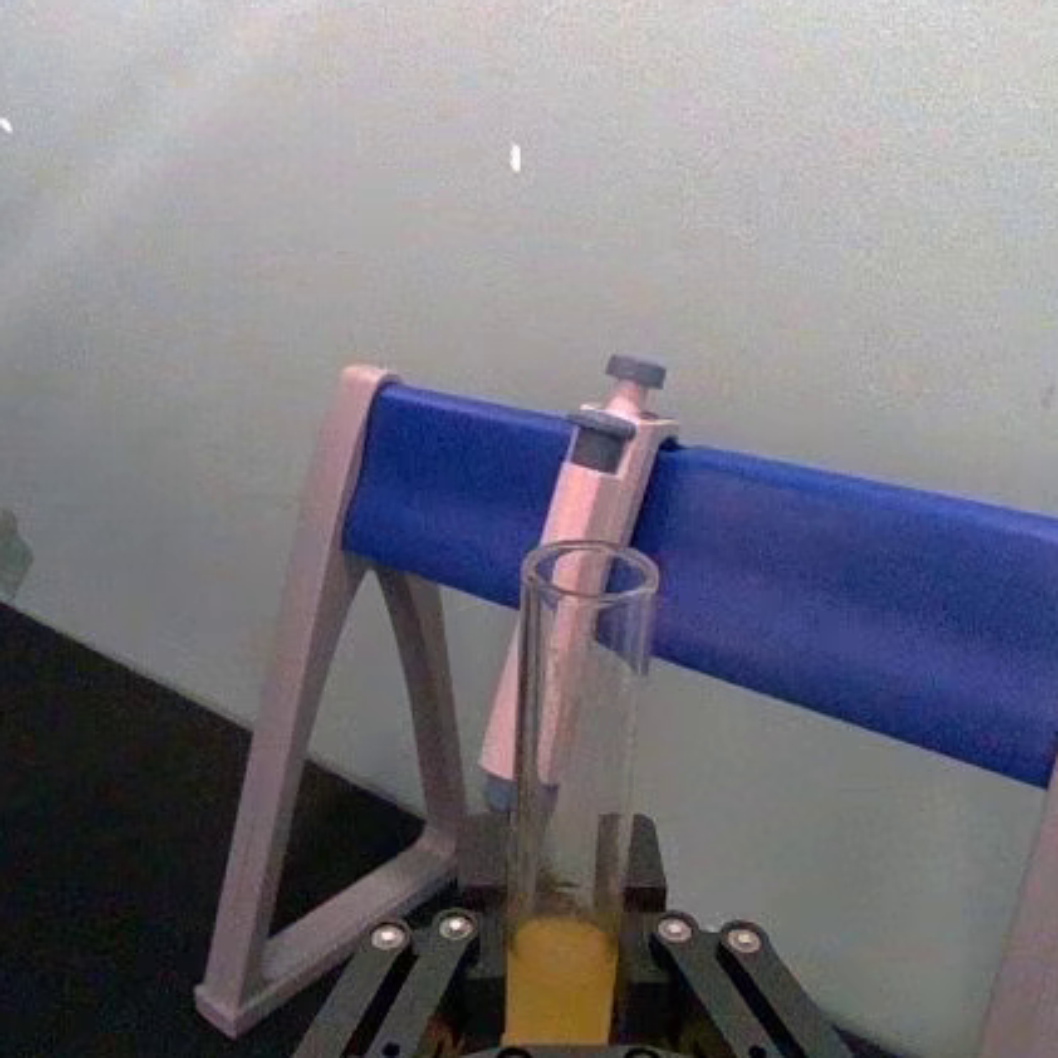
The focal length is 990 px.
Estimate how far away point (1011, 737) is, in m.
0.253
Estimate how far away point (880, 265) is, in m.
0.367
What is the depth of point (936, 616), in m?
0.265
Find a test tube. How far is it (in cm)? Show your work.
Location: (549, 976)
Edge pixels: (516, 789), (629, 797)
Span in pixels = sqrt((629 - 516)^2 + (797 - 789)^2) = 113 px
True span ≈ 1.5 cm
Depth = focal length * true span / span in pixels = 990 * 1.5 / 113 = 13.1 cm
